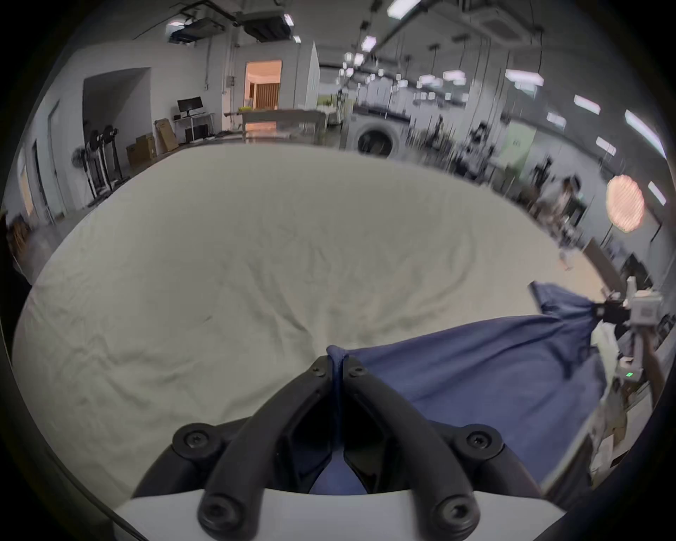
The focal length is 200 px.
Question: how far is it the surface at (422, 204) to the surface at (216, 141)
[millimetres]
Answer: 5513

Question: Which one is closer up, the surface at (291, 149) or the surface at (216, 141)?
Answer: surface at (291, 149)

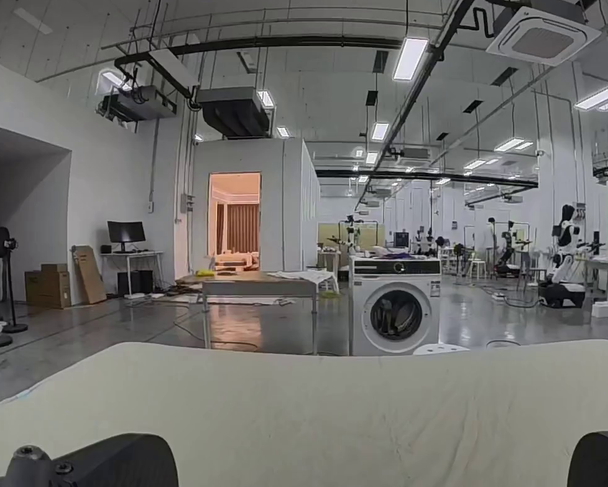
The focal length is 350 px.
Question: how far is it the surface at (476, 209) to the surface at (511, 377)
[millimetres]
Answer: 8449

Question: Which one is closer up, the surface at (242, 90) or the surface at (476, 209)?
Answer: surface at (242, 90)

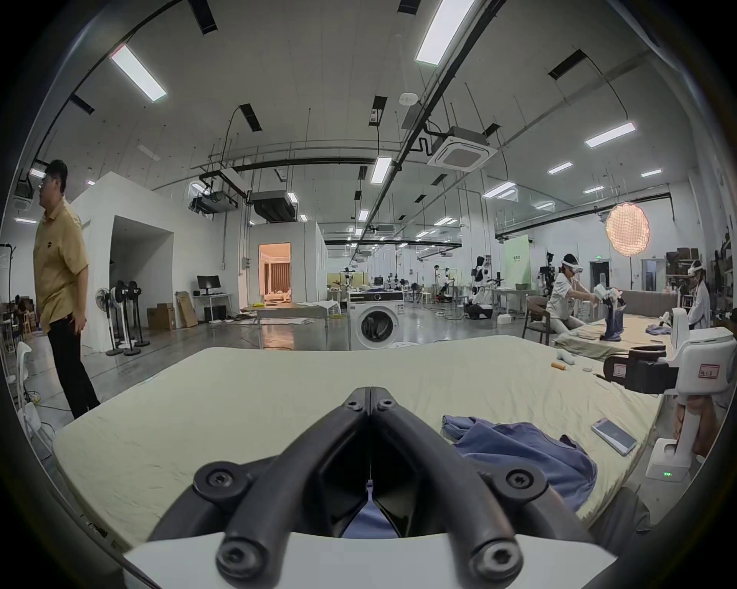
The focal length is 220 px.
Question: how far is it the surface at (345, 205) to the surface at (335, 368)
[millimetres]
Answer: 9410

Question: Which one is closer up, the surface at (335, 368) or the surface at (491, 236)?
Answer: surface at (335, 368)

